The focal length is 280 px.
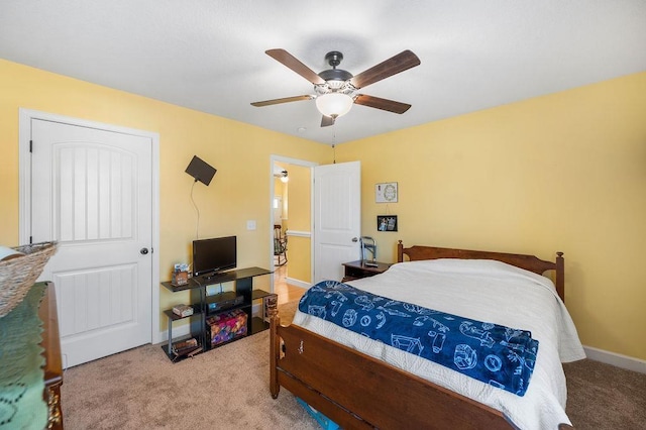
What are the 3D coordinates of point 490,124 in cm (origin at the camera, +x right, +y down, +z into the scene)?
(185, -100, 313)

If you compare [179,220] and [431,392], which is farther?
[179,220]

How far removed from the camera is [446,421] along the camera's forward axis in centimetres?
119

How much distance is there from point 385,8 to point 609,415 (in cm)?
299

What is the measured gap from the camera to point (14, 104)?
7.31 ft

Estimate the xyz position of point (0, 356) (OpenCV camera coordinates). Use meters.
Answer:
(-0.63, 0.28, 0.55)

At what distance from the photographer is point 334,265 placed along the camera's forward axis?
420cm

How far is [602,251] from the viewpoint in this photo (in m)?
2.53

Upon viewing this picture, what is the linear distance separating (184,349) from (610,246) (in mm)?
3970

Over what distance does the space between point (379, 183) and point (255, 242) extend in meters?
1.96

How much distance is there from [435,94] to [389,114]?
24.7 inches

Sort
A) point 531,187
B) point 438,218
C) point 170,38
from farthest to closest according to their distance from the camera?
point 438,218 → point 531,187 → point 170,38

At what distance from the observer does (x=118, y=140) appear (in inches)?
106

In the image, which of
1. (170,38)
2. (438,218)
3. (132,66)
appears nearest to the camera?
(170,38)

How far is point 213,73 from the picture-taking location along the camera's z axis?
2352mm

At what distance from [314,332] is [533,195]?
2617 millimetres

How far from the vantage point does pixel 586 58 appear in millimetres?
2135

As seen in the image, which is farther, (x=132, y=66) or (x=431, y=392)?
(x=132, y=66)

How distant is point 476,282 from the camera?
248 centimetres

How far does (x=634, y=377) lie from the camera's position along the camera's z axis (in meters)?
2.31

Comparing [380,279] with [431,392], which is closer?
[431,392]

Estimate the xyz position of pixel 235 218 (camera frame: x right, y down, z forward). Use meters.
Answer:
(-1.10, 0.04, 3.55)

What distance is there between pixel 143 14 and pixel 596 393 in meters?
4.04
